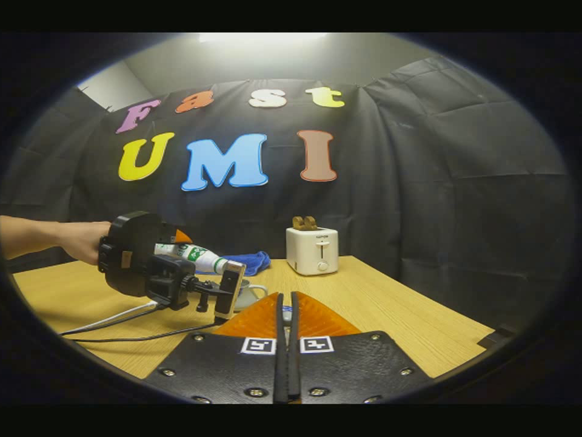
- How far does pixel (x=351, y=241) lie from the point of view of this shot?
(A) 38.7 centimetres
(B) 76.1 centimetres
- B
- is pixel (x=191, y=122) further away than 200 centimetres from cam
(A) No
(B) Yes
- A
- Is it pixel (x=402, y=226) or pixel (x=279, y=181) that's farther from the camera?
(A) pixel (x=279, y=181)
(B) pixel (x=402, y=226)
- A
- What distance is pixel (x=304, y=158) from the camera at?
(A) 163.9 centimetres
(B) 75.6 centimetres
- B
